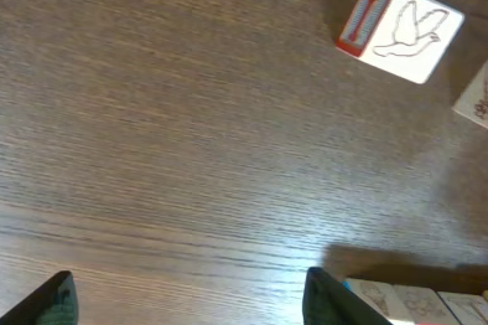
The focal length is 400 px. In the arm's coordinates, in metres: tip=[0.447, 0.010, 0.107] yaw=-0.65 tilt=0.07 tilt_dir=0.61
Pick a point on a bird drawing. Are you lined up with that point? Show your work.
Bird drawing: pixel (416, 36)
Where the gripper would land: (186, 128)
Error right in the picture ≈ 0.088 m
Error up in the picture ≈ 0.049 m
Picture right, in the arm's axes = (cos(yaw), sin(yaw)) = (cos(-0.65), sin(-0.65)) = (0.796, -0.605)
Picture up, in the arm's axes = (-sin(yaw), cos(yaw)) = (0.605, 0.796)
Move = error right × picture right + error up × picture up = 0.088 × (0.796, -0.605) + 0.049 × (0.605, 0.796) = (0.100, -0.014) m
New position = tip + move = (0.447, 0.010) + (0.100, -0.014) = (0.547, -0.004) m
Distance to move = √(0.100² + (-0.014)²) = 0.101 m
Lined up (within 0.02 m)? 0.101 ≥ 0.02, so no
